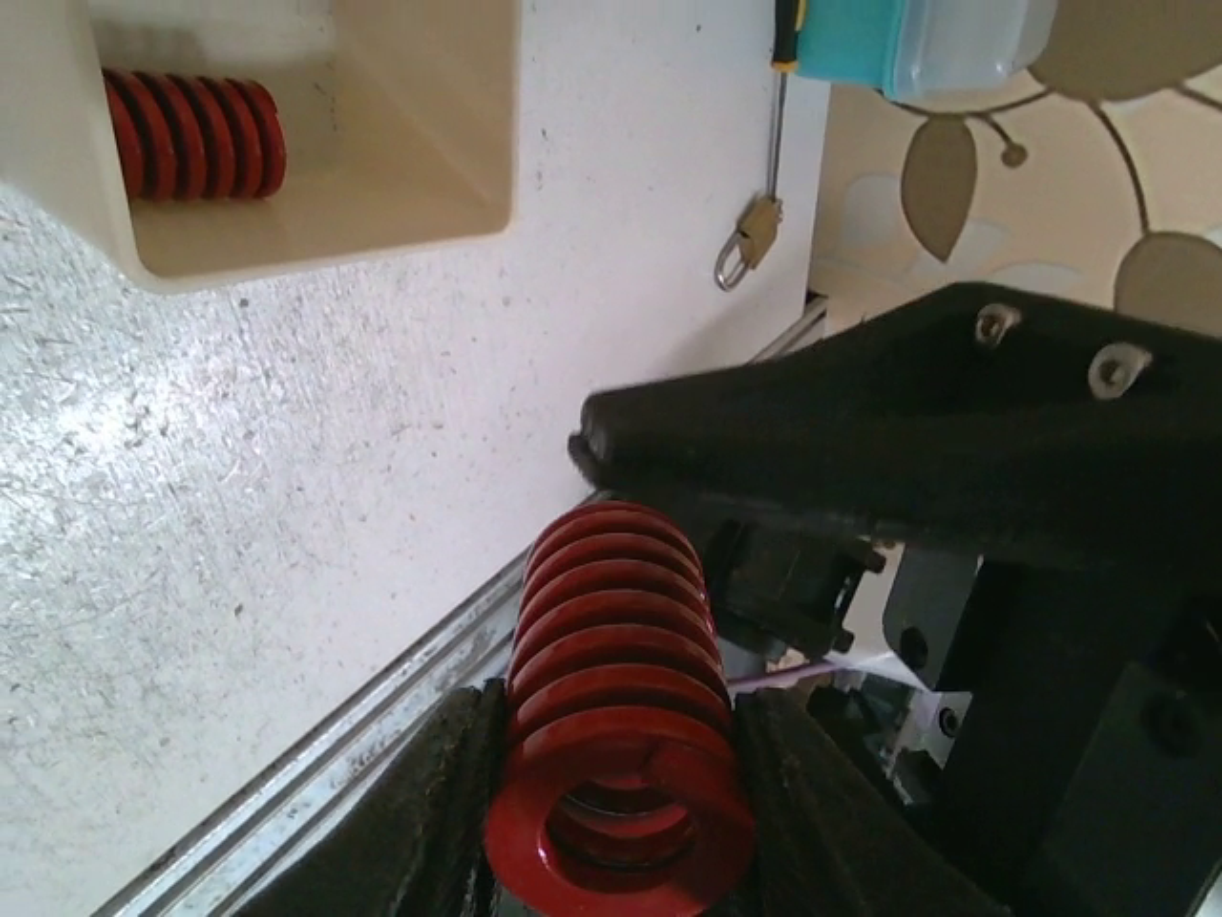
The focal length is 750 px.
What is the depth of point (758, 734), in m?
0.082
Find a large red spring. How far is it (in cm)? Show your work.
Position in the image: (621, 816)
Endpoints: (510, 709), (730, 709)
Span in pixels = 730 - 510 = 220 px
Actual span ≈ 2.6 cm
Distance from the camera = focal length × actual span / span in pixels = 750 × 2.6 / 220 = 8.9 cm
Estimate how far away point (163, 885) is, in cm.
27.7
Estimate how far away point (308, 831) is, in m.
0.332
